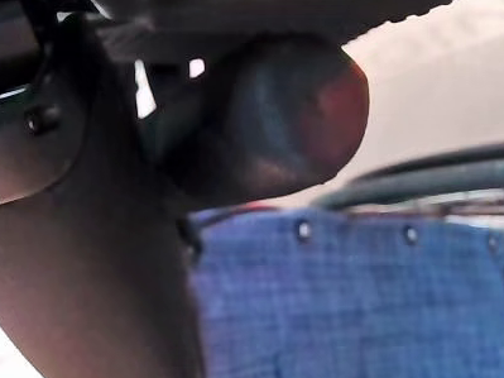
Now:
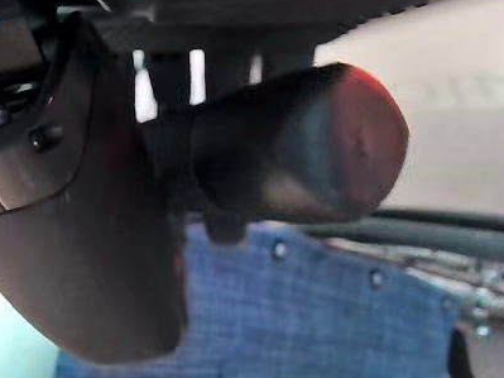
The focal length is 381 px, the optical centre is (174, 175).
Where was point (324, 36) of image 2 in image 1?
on the gripper
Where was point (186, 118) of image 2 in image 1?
moved
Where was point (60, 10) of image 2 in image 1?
on the gripper
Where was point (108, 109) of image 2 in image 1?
on the gripper
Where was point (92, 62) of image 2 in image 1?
on the gripper
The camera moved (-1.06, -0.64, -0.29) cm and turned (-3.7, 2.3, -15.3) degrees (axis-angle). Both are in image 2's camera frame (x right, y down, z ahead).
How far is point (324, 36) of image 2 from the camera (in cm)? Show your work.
Match in image 1: it moves with the camera, so can't triangulate
Estimated depth ≈ 8.0 cm
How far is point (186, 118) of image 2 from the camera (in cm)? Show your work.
Match in image 1: it moved, so can't triangulate
Estimated depth ≈ 9.1 cm
